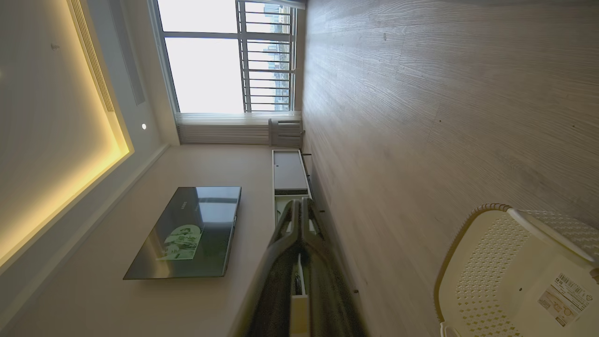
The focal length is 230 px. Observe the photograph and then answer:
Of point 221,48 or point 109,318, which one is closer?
point 109,318

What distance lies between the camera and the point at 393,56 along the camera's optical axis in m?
0.930

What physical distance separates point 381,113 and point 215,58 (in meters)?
3.412

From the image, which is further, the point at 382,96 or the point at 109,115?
the point at 109,115

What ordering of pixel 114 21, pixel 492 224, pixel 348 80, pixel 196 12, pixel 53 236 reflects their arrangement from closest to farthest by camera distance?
pixel 492 224 < pixel 348 80 < pixel 53 236 < pixel 114 21 < pixel 196 12

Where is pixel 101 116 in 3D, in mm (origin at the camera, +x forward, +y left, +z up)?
(2939, 2555, 678)

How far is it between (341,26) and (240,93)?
266.2 centimetres

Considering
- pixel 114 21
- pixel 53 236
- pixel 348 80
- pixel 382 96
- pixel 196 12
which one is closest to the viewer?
pixel 382 96

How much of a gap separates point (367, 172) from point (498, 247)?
864 mm

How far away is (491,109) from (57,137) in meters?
3.483

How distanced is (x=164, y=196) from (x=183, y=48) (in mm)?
2330

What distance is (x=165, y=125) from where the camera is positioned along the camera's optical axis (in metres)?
3.754

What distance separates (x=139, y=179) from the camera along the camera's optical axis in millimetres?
3108

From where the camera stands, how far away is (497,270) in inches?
16.25

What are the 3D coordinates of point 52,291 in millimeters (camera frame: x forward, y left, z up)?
(1696, 1905, -955)

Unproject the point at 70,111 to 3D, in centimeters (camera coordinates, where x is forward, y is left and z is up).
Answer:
(252.6, 257.2, 64.3)

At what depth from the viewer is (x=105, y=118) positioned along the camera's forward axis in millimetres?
2990

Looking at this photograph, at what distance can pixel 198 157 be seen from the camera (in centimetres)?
356.1

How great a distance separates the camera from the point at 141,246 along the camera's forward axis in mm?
2111

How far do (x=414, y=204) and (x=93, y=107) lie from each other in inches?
145.87

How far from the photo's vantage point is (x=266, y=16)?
3.388m

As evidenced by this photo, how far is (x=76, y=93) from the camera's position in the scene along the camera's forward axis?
2624 millimetres

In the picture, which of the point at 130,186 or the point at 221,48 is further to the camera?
the point at 221,48
